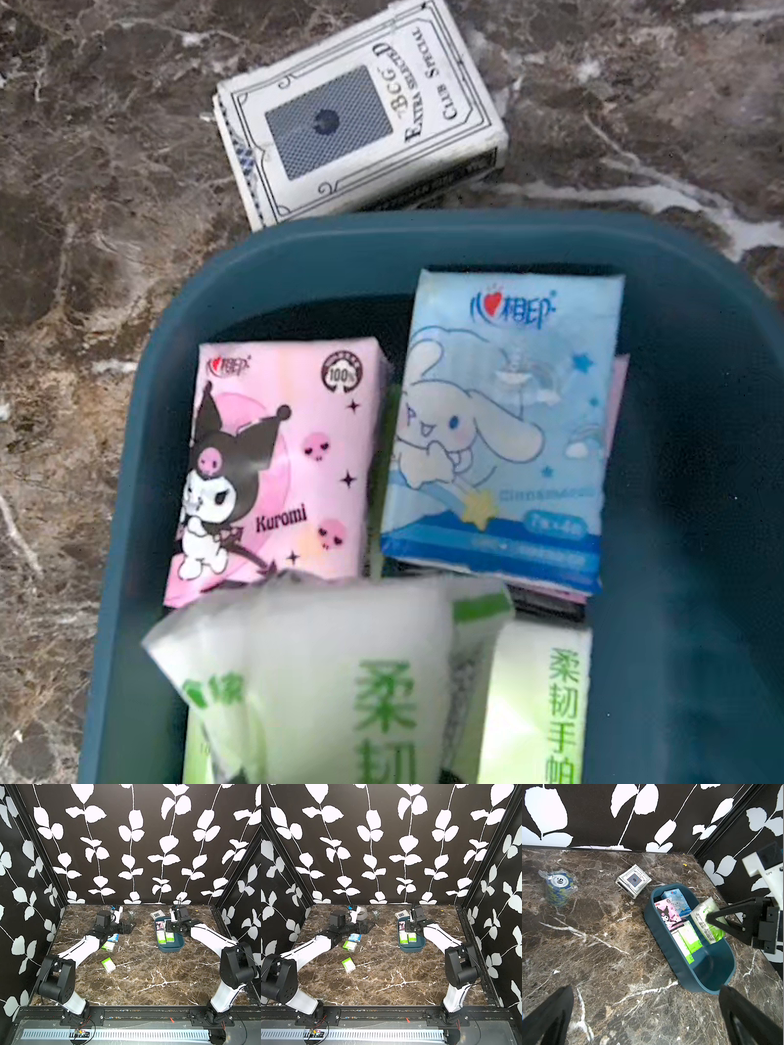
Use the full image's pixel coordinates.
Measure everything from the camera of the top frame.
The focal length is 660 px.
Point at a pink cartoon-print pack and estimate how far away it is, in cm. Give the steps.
Location: (279, 470)
Edge pixels: (189, 462), (368, 484)
Span in the image = sqrt((368 - 189)**2 + (484 - 462)**2) = 180 px
True span ~ 5.0 cm
Distance = focal length * true span / span in the image = 660 * 5.0 / 180 = 18.3 cm
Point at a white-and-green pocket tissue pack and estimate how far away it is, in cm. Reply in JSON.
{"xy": [351, 683], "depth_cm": 8.3}
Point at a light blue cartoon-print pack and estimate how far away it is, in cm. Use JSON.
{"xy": [508, 419], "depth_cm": 16.4}
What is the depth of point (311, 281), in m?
0.19
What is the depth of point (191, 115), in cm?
27.3
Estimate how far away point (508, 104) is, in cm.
25.0
